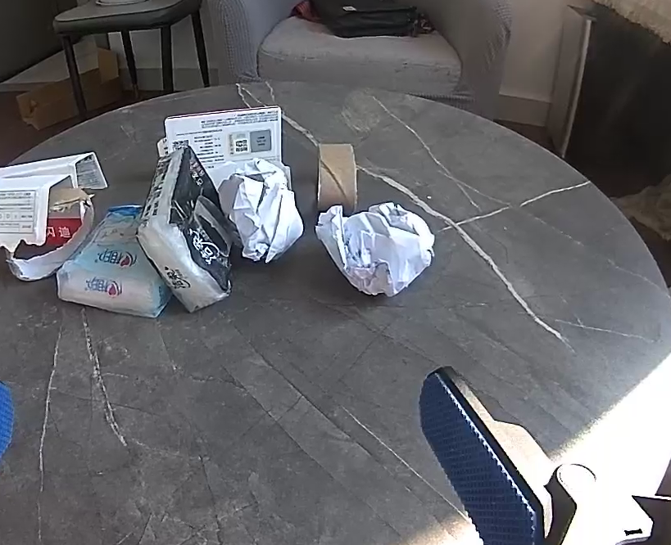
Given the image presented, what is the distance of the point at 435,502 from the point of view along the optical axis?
0.569 ft

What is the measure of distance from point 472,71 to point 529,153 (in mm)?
776

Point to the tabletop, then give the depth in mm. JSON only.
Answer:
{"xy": [299, 454], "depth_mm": 186}

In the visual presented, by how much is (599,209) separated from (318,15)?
120.9 cm

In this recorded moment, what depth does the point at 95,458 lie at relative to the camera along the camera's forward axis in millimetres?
172

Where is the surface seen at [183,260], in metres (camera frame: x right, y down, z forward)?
(-0.066, -0.005, 0.213)

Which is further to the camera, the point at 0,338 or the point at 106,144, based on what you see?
the point at 106,144

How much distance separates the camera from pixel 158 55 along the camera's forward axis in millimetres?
1715

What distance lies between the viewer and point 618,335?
242mm

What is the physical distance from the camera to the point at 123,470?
170mm

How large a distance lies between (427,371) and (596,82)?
4.856ft

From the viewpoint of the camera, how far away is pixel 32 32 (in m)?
2.127

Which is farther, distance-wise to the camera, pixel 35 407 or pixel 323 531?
pixel 35 407

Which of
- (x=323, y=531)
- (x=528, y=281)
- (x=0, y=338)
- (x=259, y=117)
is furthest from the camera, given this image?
(x=259, y=117)

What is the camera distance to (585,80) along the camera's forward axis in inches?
52.49

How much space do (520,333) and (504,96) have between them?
165.7 cm

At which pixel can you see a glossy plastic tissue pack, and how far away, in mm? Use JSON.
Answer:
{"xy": [111, 270], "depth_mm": 227}

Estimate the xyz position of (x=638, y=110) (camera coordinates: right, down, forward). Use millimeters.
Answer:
(1002, -467, 1337)

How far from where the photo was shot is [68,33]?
1.218 metres
